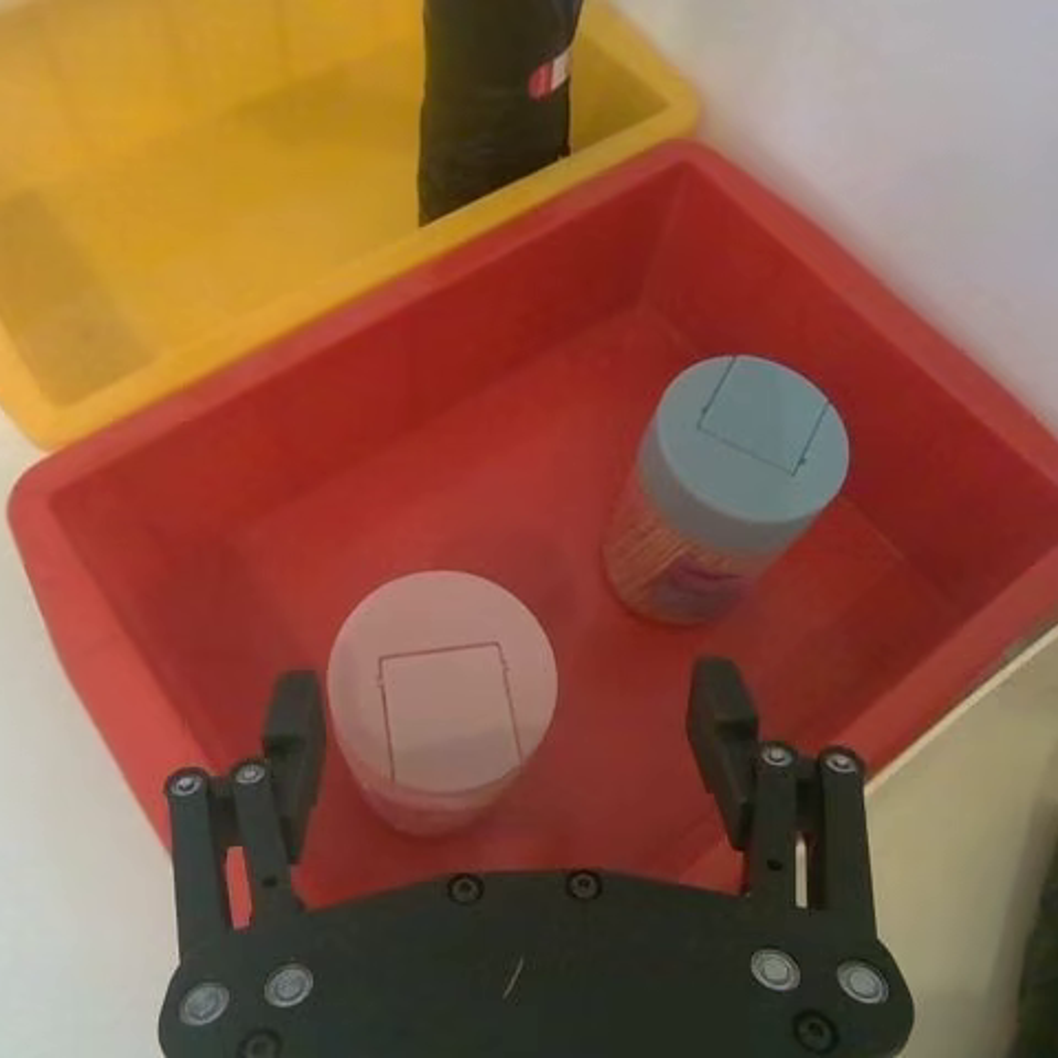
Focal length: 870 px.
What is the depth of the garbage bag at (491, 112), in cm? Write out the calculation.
Physical size: about 4.7 cm
Edge pixels: (420, 110), (570, 115)
Size in pixels = sqrt((570 - 420)^2 + (115 - 110)^2) = 150 px
Depth = focal length * physical size / size in pixels = 870 * 4.7 / 150 = 27.3 cm
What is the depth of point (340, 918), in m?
0.114
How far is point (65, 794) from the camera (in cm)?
24.9
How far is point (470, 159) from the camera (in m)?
0.275
